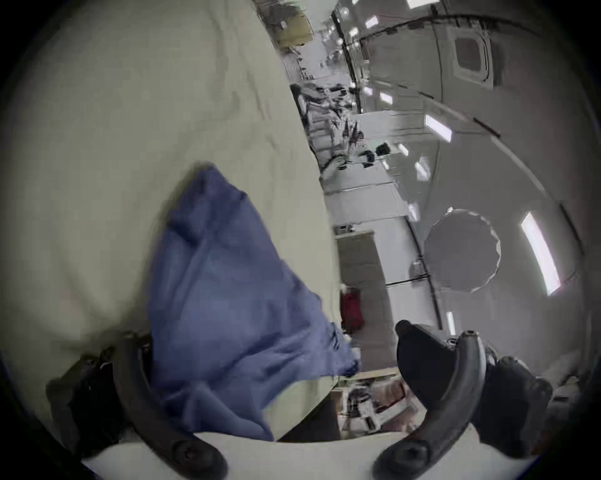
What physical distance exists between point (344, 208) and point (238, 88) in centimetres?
321.6

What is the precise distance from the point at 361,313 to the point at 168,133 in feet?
4.155

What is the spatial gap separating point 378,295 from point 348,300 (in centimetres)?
23.6

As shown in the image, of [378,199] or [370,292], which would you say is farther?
[378,199]

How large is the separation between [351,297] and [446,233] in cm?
119.4

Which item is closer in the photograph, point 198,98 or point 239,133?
point 198,98

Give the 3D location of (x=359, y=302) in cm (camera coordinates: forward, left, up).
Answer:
(114.7, -40.4, -43.2)

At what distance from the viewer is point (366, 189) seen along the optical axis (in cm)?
346.6

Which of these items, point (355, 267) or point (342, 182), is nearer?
point (355, 267)

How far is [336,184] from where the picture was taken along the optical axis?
377.4cm

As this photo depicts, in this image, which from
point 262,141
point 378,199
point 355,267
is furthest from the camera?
point 378,199

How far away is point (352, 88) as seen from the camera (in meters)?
2.681

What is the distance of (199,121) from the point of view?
0.146 meters

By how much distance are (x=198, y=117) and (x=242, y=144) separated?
110 millimetres

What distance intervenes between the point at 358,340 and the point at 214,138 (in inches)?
48.07

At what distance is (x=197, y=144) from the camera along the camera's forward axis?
0.147m

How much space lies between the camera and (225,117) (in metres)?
0.196

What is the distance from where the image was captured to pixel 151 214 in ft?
0.320

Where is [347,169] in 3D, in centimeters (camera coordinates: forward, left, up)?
(402.9, -114.4, 172.5)

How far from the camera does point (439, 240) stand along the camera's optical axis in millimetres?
1396

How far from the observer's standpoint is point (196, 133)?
14.4cm

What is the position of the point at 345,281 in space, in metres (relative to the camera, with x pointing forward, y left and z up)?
(1.283, -0.330, -0.309)

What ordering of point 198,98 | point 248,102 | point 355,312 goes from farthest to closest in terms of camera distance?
1. point 355,312
2. point 248,102
3. point 198,98
